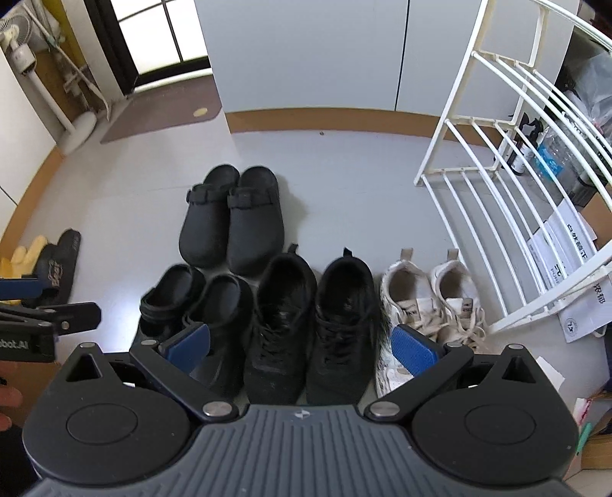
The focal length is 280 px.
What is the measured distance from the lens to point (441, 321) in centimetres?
39.3

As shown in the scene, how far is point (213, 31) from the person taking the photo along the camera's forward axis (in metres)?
0.49

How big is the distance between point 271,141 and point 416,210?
0.45 m

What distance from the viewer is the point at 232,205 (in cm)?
55.8

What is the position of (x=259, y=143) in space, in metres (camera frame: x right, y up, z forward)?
(-0.129, 0.337, 0.772)

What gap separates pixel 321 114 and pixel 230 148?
28.2 cm

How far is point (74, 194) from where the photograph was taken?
2.538 ft

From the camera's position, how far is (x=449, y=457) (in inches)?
1.59

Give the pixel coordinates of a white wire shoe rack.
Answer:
(516, 191)

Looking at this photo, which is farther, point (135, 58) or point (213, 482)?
point (135, 58)

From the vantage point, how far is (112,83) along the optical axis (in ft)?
3.20

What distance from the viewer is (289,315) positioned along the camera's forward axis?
0.45 m

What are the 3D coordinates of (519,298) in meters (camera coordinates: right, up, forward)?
(0.475, -0.086, 0.495)

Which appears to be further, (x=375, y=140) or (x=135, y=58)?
(x=135, y=58)

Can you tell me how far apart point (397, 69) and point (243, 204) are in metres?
0.50

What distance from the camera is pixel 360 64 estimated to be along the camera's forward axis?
0.56 metres

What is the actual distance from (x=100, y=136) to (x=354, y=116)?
1086 millimetres

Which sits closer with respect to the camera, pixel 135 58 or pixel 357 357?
pixel 357 357
